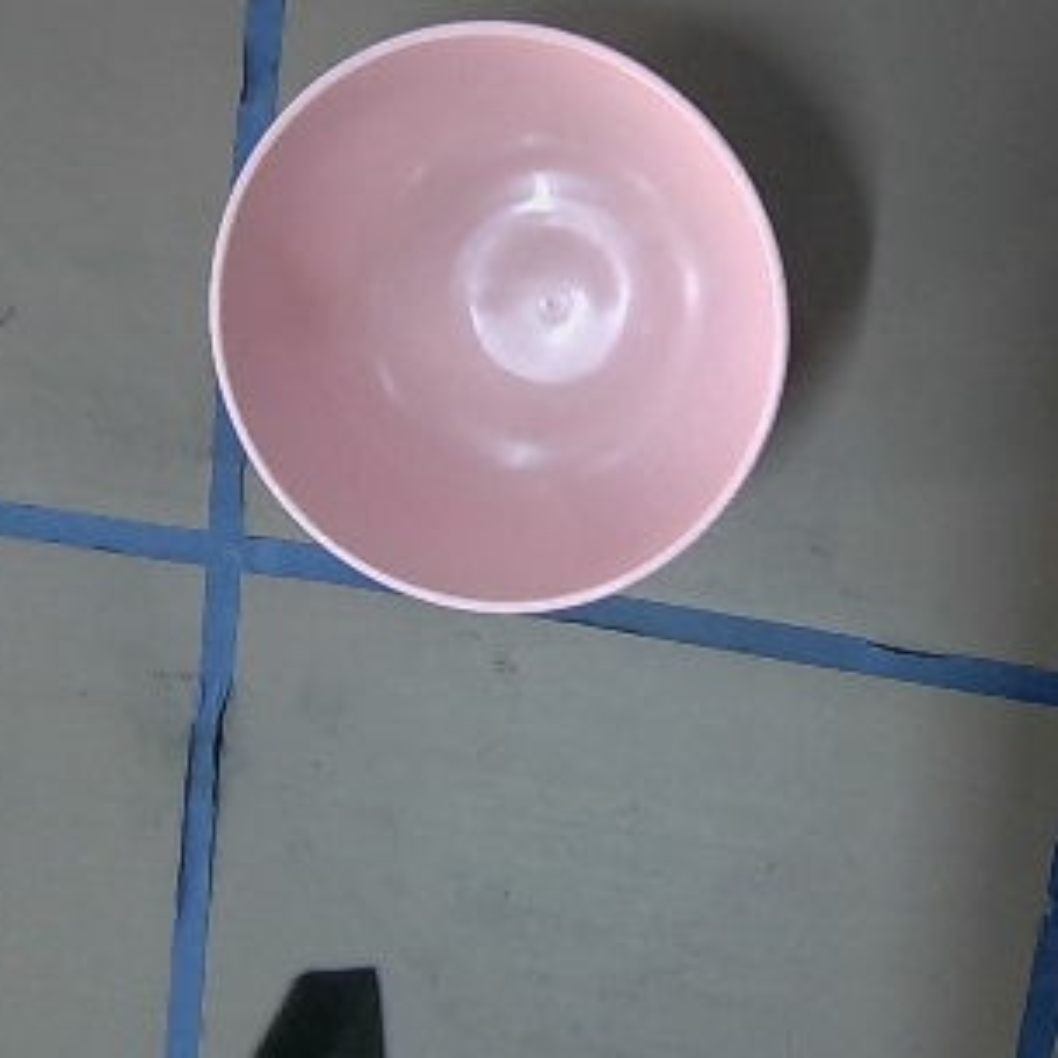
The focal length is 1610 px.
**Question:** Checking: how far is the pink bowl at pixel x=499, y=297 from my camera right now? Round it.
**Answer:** 41 centimeters.

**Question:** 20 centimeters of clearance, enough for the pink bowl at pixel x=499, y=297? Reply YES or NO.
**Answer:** YES.

